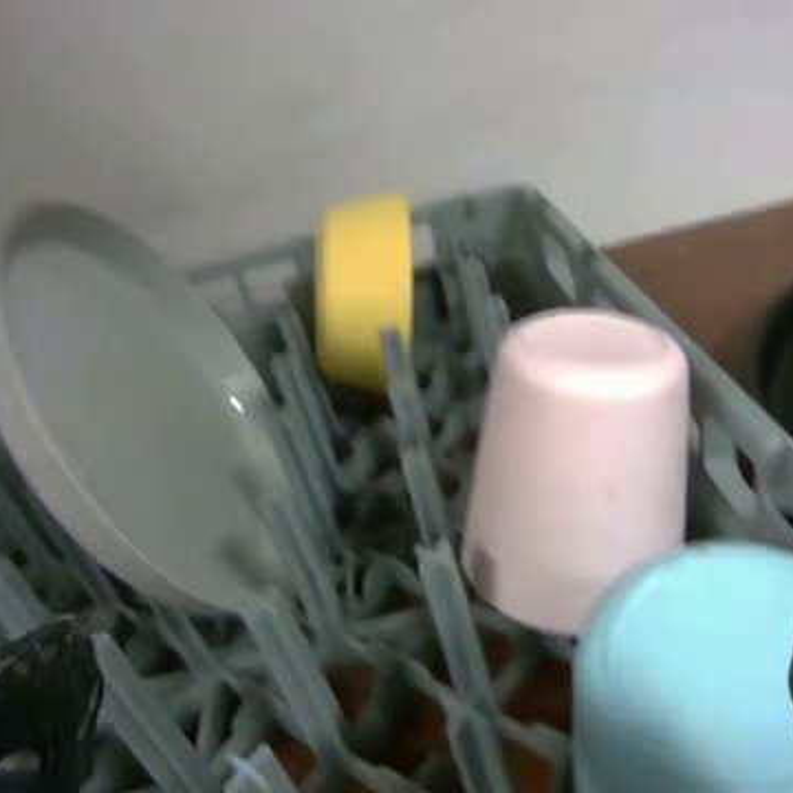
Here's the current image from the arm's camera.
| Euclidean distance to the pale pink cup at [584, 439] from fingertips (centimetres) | 11.8 |
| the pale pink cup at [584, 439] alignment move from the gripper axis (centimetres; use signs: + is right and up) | (3.8, -2.9) |
